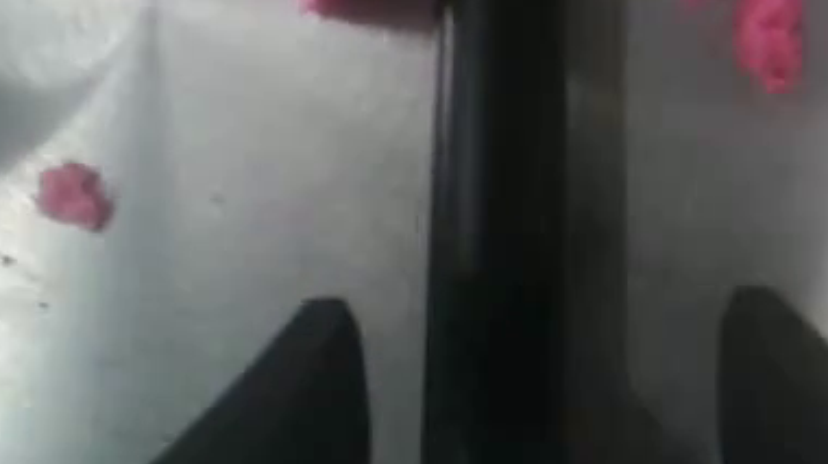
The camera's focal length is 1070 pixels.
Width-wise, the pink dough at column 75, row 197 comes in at 0.4 in.
